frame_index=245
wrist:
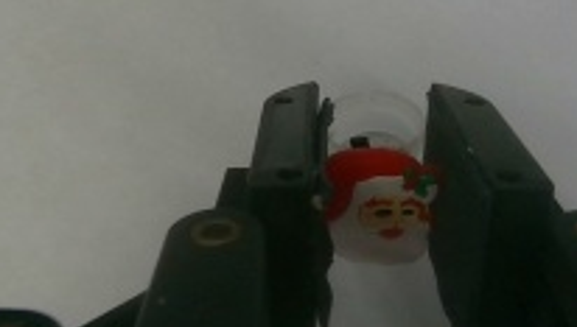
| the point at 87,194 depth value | 0.142 meters. |
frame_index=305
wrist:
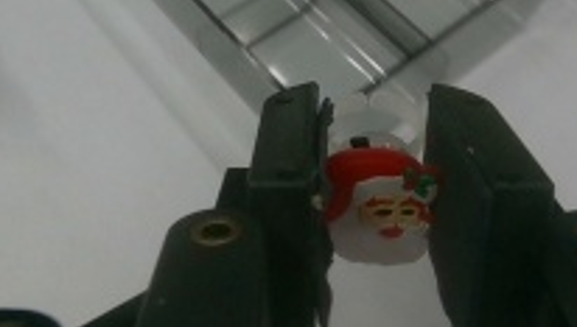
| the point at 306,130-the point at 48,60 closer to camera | The point at 306,130. |
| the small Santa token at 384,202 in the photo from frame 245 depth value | 0.087 meters. |
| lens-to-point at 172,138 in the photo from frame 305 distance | 0.219 meters. |
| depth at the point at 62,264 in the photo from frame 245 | 0.137 meters. |
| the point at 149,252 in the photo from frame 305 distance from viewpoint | 0.201 meters. |
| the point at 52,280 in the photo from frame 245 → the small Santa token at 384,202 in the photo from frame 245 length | 0.083 meters. |
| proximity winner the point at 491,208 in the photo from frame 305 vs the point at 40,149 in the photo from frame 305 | The point at 491,208 in the photo from frame 305. |
